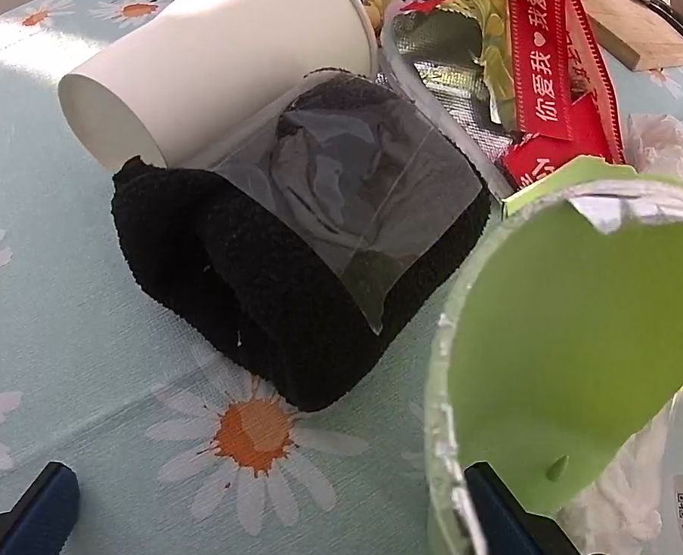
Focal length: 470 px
Operator: What's the distance from my viewpoint to point column 238, row 87? Use inches.
Robot: 4.8 inches
Operator: What's the distance from my viewpoint to point column 604, row 500? Use inches.
Robot: 4.1 inches
Operator: What's the distance from my viewpoint to point column 194, row 161? Use inches.
Robot: 3.8 inches
Operator: What's the distance from my viewpoint to point column 362, row 174? Use inches.
Robot: 3.8 inches
Operator: What's the distance from my viewpoint to point column 153, row 8? Use inches.
Robot: 8.9 inches
Operator: What's the distance from my viewpoint to point column 337, row 310? Use inches.
Robot: 3.5 inches
